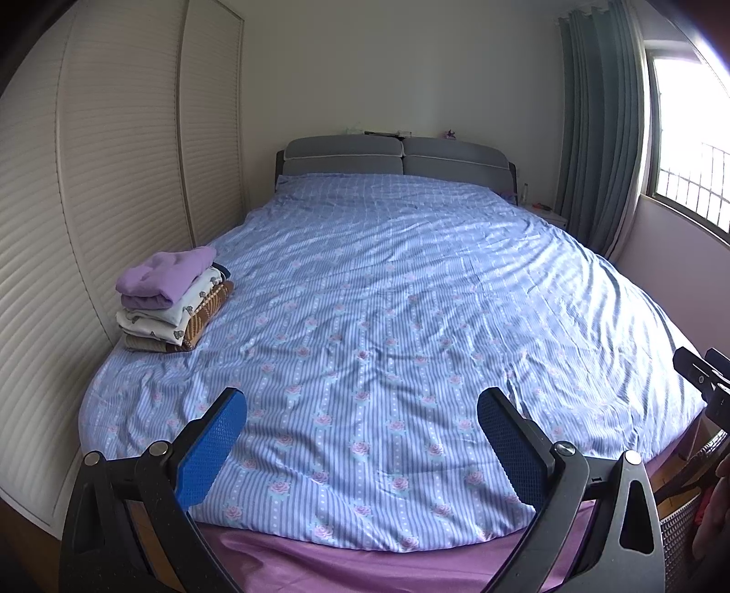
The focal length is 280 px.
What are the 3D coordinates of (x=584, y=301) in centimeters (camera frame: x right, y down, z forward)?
(63.0, -2.3, 60.4)

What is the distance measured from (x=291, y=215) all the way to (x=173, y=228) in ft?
2.662

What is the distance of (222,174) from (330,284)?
1.834 metres

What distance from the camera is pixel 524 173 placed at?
2014mm

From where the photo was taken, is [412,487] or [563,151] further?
[563,151]

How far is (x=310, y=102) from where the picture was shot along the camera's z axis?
5.920 feet

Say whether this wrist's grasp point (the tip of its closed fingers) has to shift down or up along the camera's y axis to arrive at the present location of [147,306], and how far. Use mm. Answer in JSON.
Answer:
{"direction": "up", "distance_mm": 41}

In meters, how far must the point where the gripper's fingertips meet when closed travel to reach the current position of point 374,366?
0.329

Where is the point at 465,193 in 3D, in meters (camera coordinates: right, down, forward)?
(0.636, -0.707, 1.515)

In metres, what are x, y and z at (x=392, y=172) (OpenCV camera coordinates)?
(0.224, -0.991, 1.834)

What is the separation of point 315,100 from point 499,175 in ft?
5.233

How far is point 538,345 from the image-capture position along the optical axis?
1.568 ft

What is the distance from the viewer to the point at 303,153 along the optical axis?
1840mm

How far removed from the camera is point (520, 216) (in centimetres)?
142.5

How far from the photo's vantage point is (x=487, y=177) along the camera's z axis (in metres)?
1.800

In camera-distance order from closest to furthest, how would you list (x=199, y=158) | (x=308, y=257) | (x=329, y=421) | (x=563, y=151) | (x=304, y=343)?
(x=329, y=421) < (x=304, y=343) < (x=308, y=257) < (x=199, y=158) < (x=563, y=151)

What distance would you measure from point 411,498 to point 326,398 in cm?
18.9

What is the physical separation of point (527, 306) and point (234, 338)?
0.652 m

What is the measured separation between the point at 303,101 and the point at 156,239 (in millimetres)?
1594

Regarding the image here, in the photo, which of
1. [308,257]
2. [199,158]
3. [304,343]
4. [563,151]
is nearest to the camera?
[304,343]

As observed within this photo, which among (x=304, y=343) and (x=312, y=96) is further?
(x=312, y=96)

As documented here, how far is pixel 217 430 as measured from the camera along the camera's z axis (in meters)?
0.084

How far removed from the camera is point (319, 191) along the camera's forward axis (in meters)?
1.518

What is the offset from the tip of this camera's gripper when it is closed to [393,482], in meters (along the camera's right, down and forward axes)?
(0.042, 0.184, 0.175)

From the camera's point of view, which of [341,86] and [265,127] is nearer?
[341,86]

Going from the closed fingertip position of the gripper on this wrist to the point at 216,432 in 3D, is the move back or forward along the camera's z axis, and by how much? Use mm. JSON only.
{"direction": "back", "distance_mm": 47}

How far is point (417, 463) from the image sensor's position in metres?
0.323
